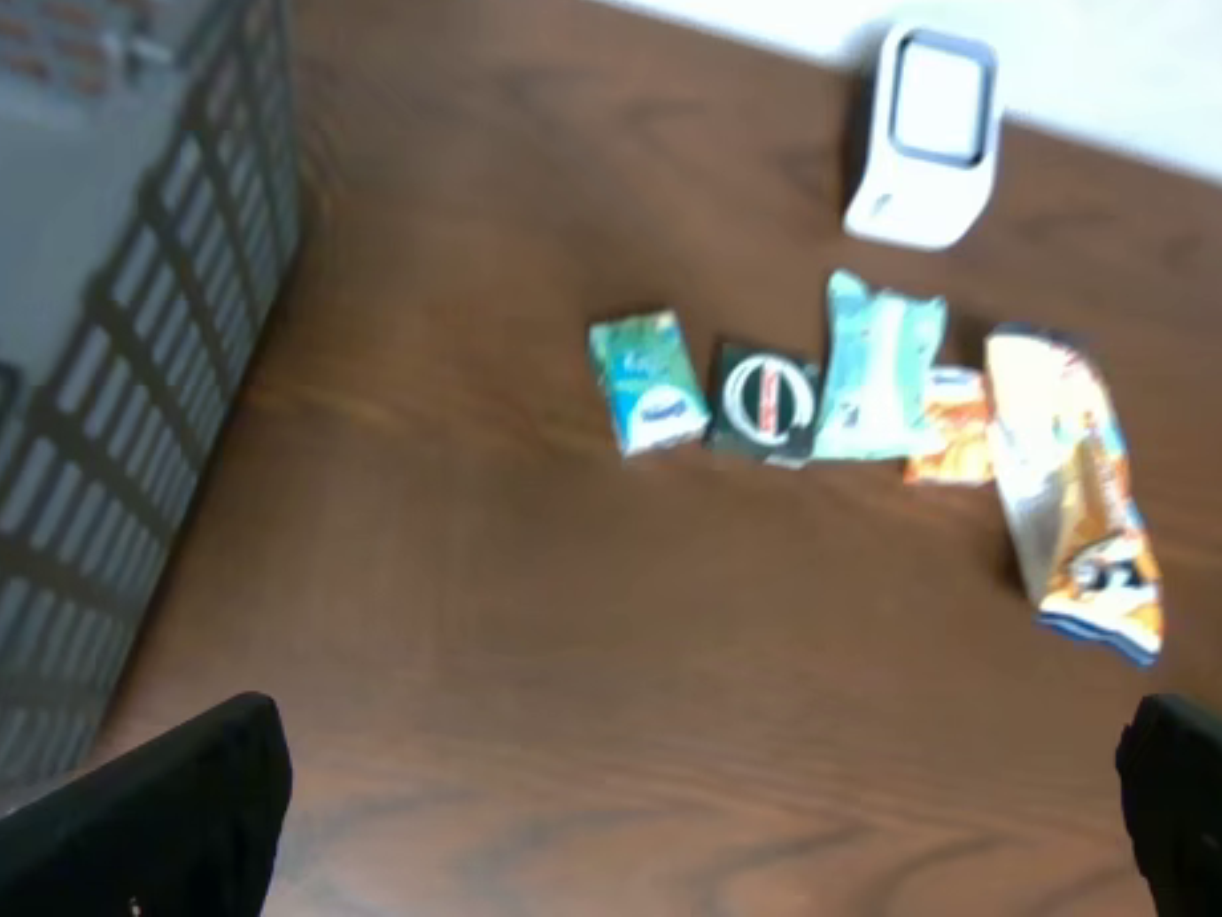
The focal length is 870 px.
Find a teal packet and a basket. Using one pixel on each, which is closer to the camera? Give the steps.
Teal packet: at (641, 360), depth: about 49.9 cm
Basket: at (73, 224), depth: about 21.1 cm
Depths: 21.1 < 49.9
Closer: basket
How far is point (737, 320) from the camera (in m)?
0.557
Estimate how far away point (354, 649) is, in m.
0.436
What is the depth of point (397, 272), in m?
0.508
